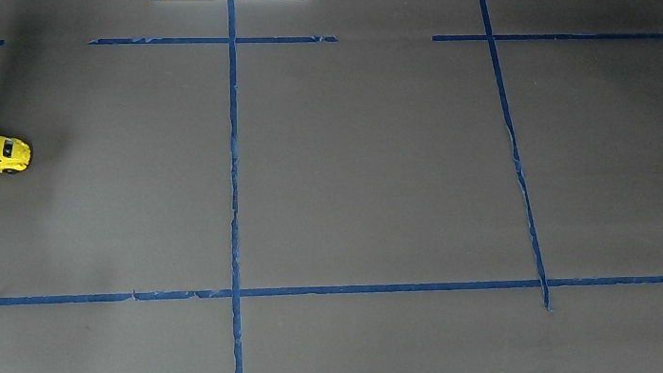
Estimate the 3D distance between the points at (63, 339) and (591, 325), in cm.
66.1
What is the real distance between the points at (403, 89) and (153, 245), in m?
0.428
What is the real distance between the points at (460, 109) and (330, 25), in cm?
23.8
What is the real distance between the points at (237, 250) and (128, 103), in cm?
27.6
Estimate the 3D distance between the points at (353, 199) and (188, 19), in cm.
38.4
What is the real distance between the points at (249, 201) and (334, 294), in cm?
16.9
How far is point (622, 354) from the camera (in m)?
0.818
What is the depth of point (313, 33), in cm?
100.9
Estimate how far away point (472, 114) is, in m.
0.962
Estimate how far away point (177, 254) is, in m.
0.851
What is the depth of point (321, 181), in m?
0.902
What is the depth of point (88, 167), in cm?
89.8
